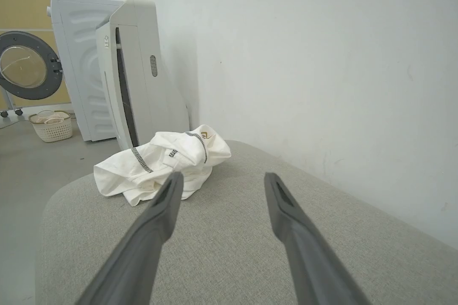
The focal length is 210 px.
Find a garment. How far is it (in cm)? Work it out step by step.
Pixel: (132, 173)
Edge pixels: (94, 178), (231, 156)
Span in pixels = sqrt((231 - 94)**2 + (178 - 156)**2) = 139 px
True span ~ 26.2 cm
Depth = focal length * true span / span in pixels = 210 * 26.2 / 139 = 39.6 cm
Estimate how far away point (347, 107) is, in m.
0.516
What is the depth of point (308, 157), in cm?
65.3
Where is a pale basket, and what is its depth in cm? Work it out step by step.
Pixel: (51, 123)
Edge pixels: (48, 110), (54, 141)
Span in pixels = sqrt((54 - 48)**2 + (141 - 110)**2) = 32 px
True span ~ 24.7 cm
Depth = focal length * true span / span in pixels = 210 * 24.7 / 32 = 162.1 cm
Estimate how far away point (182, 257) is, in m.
0.262
